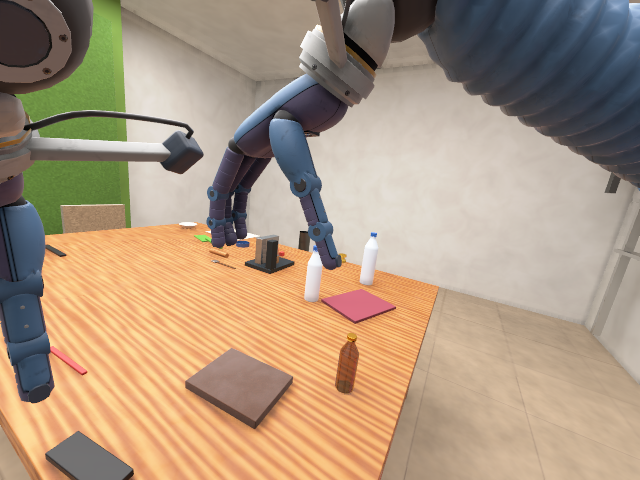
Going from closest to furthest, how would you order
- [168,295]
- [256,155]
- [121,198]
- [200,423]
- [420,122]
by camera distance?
[256,155]
[200,423]
[168,295]
[121,198]
[420,122]

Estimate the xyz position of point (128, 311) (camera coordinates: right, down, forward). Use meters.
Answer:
(-0.703, 0.263, 0.953)

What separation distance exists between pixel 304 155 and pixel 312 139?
15.069ft

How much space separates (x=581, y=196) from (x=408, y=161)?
198.1cm

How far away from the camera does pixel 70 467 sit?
0.448 meters

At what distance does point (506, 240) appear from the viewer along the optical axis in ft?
10.942

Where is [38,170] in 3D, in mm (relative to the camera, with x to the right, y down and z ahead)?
(-2525, -623, 2327)

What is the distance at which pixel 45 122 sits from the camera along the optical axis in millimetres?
139

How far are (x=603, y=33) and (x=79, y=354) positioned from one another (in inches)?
43.69

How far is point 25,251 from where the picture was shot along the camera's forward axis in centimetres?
16.6

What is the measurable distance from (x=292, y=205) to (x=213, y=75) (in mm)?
2414

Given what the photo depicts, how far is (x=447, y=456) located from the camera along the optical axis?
1.339 metres

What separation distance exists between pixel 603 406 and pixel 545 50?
9.121 ft

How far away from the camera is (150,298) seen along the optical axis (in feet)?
3.483

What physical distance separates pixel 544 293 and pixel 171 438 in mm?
4105

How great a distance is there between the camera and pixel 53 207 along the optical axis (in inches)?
96.90

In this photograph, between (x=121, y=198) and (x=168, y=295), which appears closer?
(x=168, y=295)

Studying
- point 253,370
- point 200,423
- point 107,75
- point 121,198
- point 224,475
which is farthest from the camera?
point 121,198

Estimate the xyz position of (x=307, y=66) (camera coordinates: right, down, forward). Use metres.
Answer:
(-0.009, -0.130, 0.195)

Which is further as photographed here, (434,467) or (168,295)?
(434,467)

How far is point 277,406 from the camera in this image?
63.1cm

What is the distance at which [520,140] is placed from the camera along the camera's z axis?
313.0 centimetres
